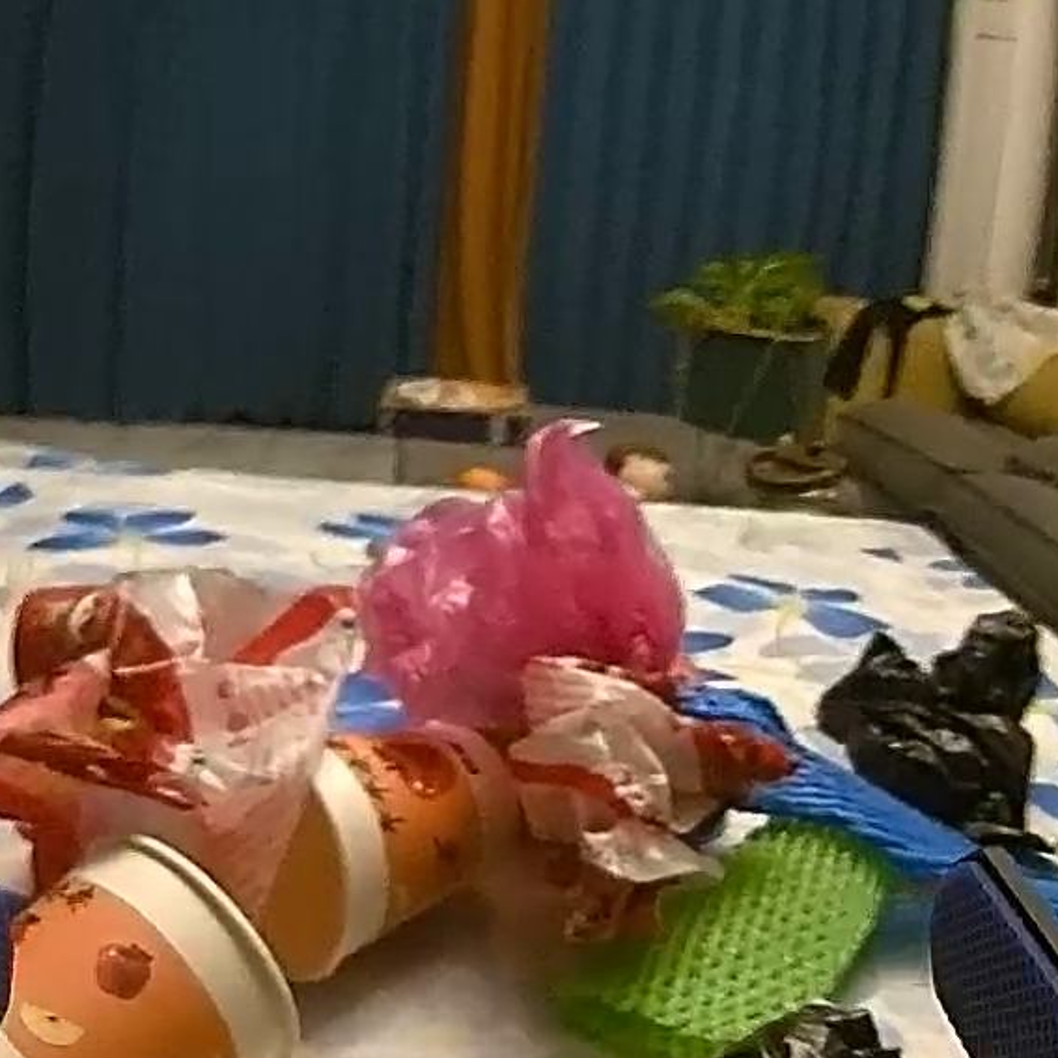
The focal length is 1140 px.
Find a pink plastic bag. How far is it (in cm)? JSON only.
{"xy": [542, 571], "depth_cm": 34.7}
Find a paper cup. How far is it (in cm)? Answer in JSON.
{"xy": [407, 816], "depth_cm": 31.6}
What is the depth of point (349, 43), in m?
3.20
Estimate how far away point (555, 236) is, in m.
3.47
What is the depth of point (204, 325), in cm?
345.0
